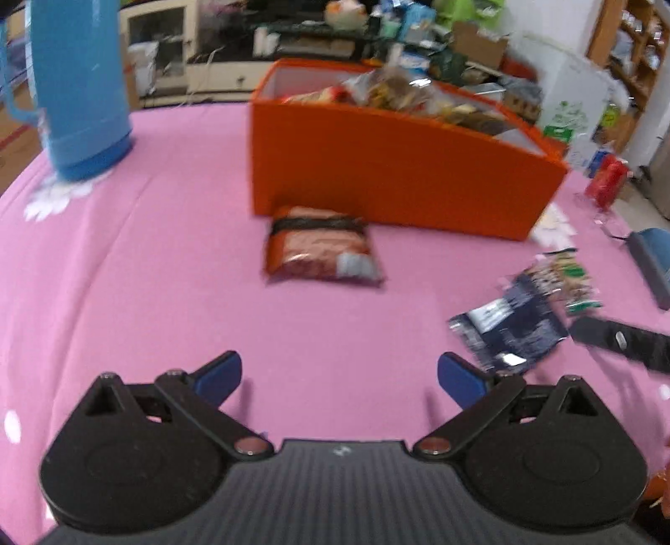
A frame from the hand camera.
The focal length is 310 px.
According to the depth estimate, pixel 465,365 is 0.116 meters from the camera.
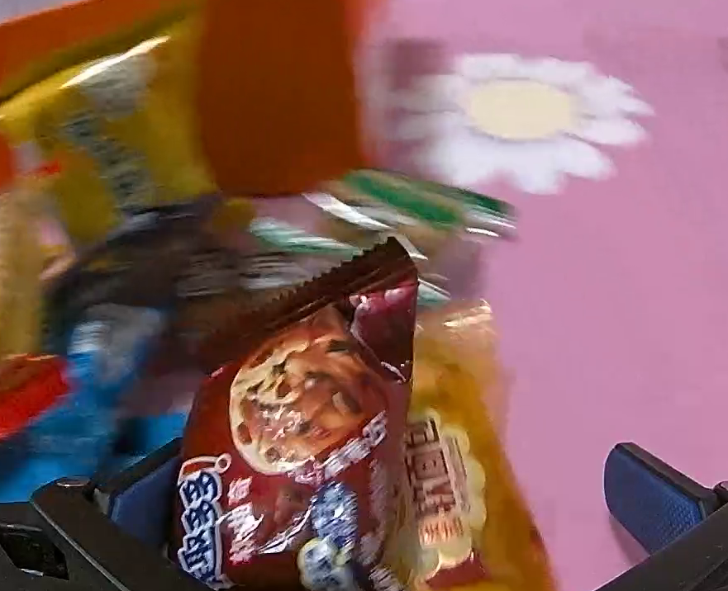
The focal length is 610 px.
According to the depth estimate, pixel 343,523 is 0.097 meters from the camera.
